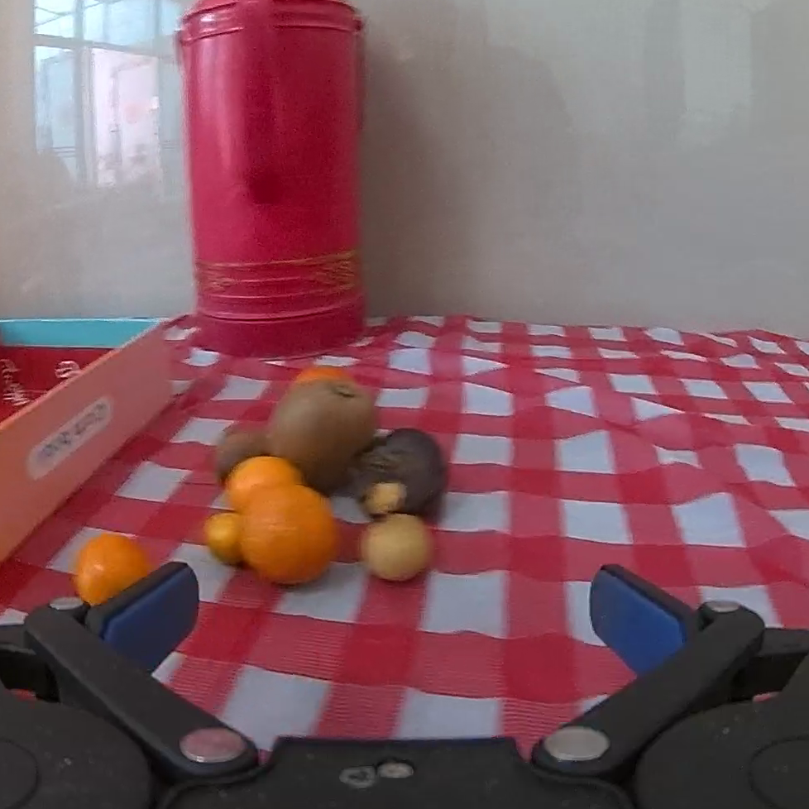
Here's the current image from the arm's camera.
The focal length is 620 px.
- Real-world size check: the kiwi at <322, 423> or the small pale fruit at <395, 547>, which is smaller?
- the small pale fruit
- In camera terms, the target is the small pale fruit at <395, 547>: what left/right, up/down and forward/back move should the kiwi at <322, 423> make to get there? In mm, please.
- right: 32 mm; down: 46 mm; back: 43 mm
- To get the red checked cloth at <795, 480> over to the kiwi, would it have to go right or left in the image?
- left
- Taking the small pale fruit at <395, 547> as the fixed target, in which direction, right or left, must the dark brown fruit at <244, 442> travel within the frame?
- right
